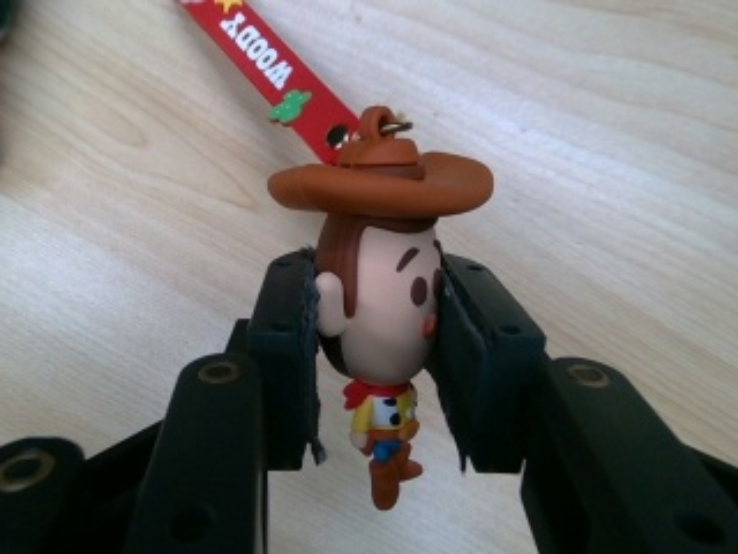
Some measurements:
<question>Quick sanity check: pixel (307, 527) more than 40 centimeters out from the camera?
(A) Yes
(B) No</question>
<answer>B</answer>
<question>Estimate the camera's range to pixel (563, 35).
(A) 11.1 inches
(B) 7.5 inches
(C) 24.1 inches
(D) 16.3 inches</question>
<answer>B</answer>
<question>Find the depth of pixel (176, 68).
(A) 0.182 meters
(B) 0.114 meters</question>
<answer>A</answer>
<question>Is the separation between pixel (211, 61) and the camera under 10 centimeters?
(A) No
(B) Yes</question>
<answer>A</answer>
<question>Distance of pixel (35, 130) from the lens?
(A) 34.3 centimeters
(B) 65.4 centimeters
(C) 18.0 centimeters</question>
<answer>C</answer>
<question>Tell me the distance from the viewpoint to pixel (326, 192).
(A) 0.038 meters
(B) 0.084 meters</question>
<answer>B</answer>
